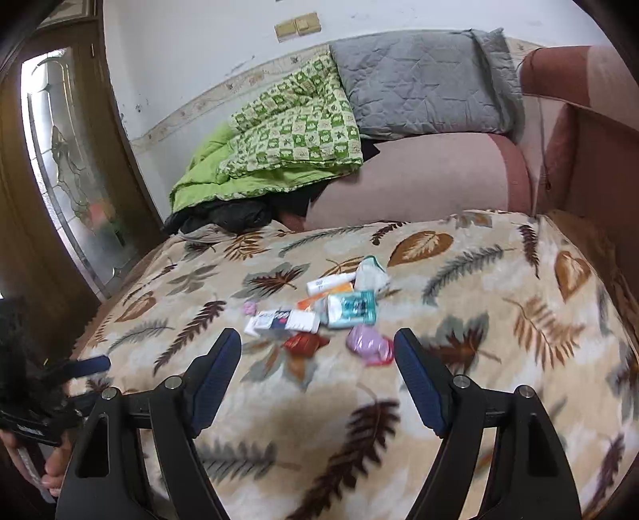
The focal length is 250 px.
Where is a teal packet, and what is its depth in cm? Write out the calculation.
Pixel: (349, 309)
Edges: (327, 311), (375, 307)
Span in the image = √((375 − 327)² + (311 − 307)²) = 48 px
Actual span ≈ 7.6 cm
Distance from the camera = focal length × actual span ÷ span in the image = 250 × 7.6 ÷ 48 = 39.6 cm
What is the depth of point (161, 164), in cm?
107.8
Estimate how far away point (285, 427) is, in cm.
26.2
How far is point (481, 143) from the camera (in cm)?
53.5
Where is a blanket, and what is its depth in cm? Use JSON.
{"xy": [296, 136], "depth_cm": 61.7}
